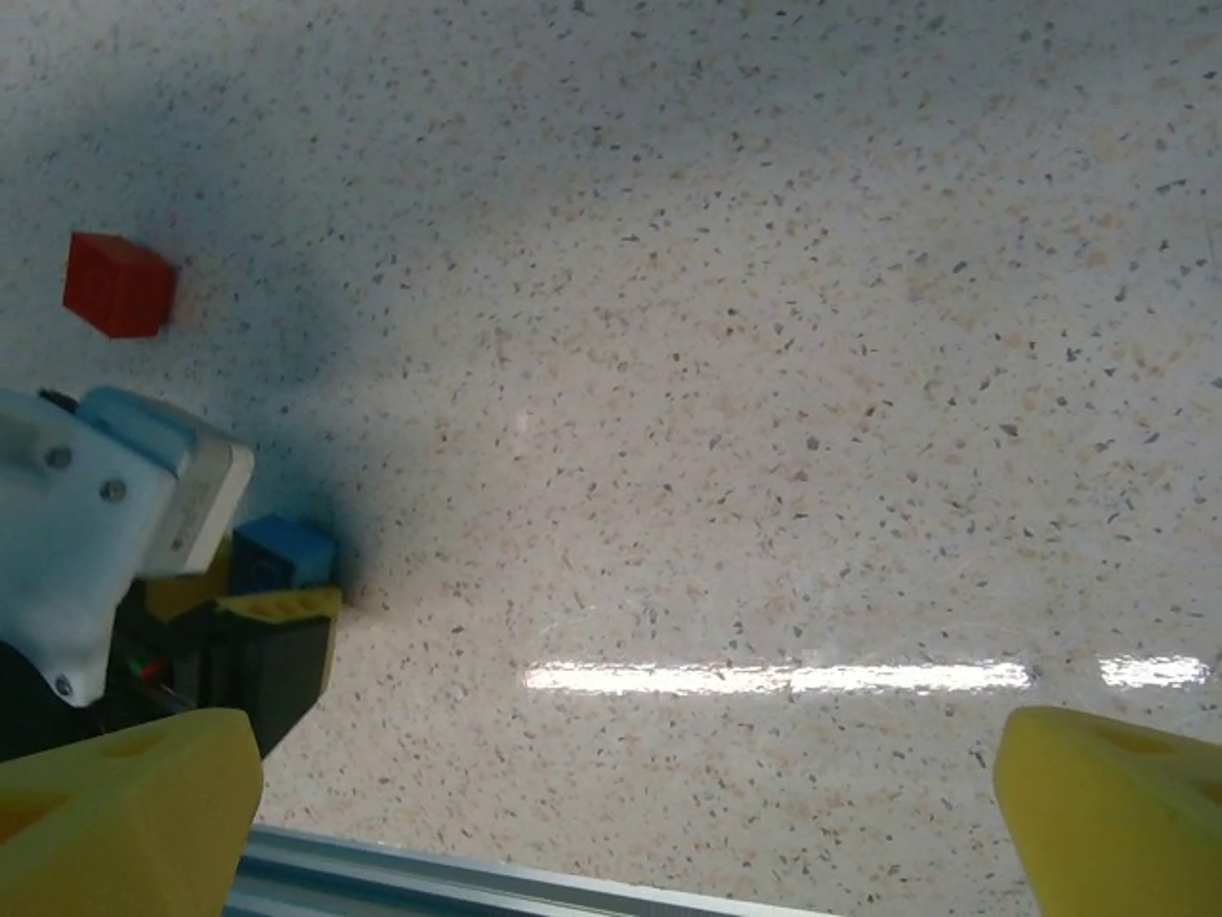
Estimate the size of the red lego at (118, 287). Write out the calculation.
True size ~ 3.9 cm
Endpoints: (112, 337), (125, 241)
Apparent size = sqrt((125 - 112)**2 + (337 - 241)**2) = 97 px
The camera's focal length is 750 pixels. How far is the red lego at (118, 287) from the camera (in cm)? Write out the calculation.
Depth = focal length * true size / apparent size = 750 * 3.9 / 97 = 30.2 cm
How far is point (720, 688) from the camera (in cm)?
23.9
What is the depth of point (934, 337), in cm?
19.5
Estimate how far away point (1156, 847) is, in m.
0.067
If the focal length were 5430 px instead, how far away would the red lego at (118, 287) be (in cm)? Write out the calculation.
Depth = focal length * true size / apparent size = 5430 * 3.9 / 97 = 218.3 cm
